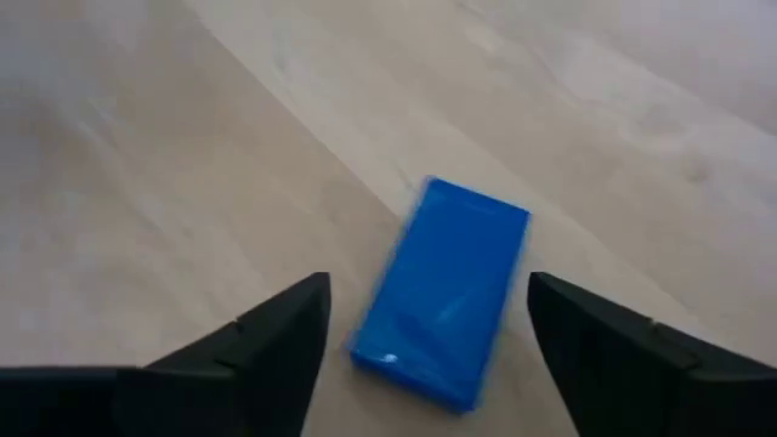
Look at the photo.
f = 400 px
> You're looking through the wrist camera. How would you move to aim straight at the blue block at pixel column 446, row 289? (in centimetres)
The sideways and vertical offset from the gripper's axis to the blue block at pixel column 446, row 289 is 0.5 centimeters to the right and 0.1 centimeters down.
